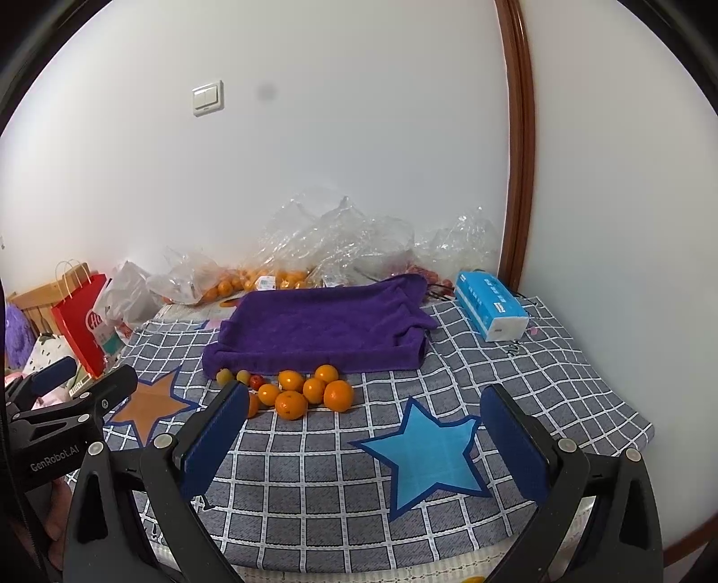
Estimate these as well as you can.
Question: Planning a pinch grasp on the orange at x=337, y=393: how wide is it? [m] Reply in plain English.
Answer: The true width of the orange at x=337, y=393 is 0.038 metres.

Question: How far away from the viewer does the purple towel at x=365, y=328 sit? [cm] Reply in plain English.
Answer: Looking through the camera, the purple towel at x=365, y=328 is about 49.6 centimetres away.

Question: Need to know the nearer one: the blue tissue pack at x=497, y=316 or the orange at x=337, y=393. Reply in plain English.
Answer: For the blue tissue pack at x=497, y=316 versus the orange at x=337, y=393, closer to the camera is the orange.

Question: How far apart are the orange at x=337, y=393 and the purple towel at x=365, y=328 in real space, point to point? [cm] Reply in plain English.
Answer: From the orange at x=337, y=393 to the purple towel at x=365, y=328 it is 17.5 centimetres.

